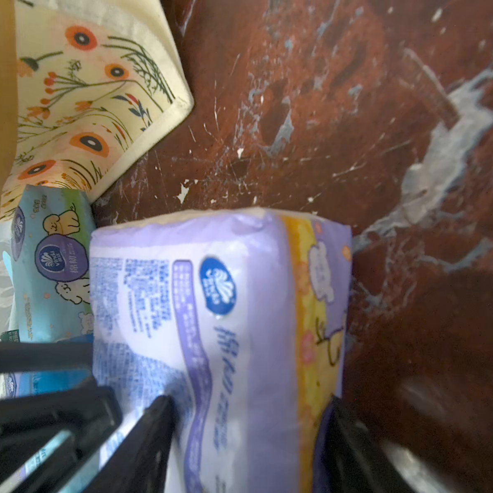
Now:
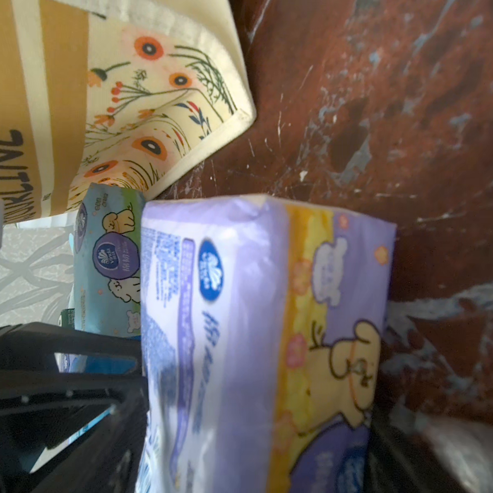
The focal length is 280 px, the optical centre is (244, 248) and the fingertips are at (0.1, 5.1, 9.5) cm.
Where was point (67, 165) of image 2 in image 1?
out of view
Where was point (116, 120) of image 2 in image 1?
[52, 112]
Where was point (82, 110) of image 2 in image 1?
[13, 101]
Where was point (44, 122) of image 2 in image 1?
out of view
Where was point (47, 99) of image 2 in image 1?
out of view
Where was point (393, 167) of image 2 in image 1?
[310, 134]
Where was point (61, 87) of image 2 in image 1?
out of view
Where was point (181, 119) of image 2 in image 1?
[121, 112]
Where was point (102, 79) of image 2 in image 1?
[33, 69]
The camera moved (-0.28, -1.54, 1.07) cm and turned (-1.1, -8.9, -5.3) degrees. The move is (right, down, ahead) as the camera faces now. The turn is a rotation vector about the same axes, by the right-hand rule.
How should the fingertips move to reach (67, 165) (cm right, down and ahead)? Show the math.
Match in image 1: out of view, so can't triangulate
Depth: about 20.1 cm
Right of the camera: about -12.7 cm
Down from the camera: about -5.5 cm
Offset = (right, down, depth) - fingertips = (-12.7, -5.5, 20.1) - (0.1, 5.1, 9.5) = (-12.8, -10.6, 10.6) cm
Is that point where the fingertips would close? no
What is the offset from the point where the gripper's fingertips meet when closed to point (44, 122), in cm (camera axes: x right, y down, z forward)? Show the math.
Match in image 1: out of view, so can't triangulate
Depth: about 15.8 cm
Right of the camera: about -11.3 cm
Down from the camera: about -6.7 cm
Offset = (right, down, depth) - fingertips = (-11.3, -6.7, 15.8) - (0.1, 5.1, 9.5) = (-11.4, -11.8, 6.3) cm
Is that point where the fingertips would close? no
